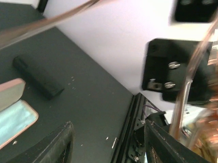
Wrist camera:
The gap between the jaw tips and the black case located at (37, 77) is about 36.2 centimetres.
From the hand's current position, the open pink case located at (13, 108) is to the left.
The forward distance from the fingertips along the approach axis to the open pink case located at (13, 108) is 18.1 centimetres.
